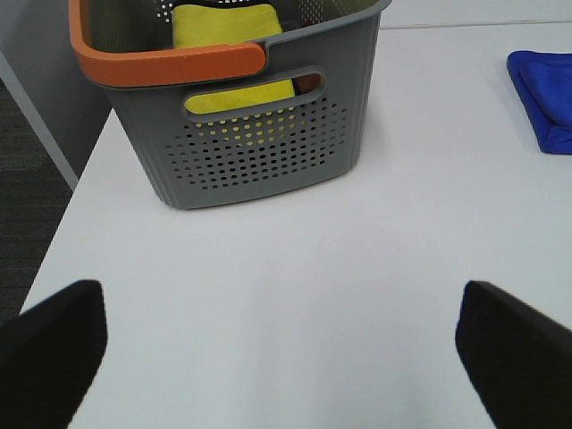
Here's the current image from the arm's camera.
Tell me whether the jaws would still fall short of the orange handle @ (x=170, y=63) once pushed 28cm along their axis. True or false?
False

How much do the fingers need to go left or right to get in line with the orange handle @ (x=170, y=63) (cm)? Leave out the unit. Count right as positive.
-7.6

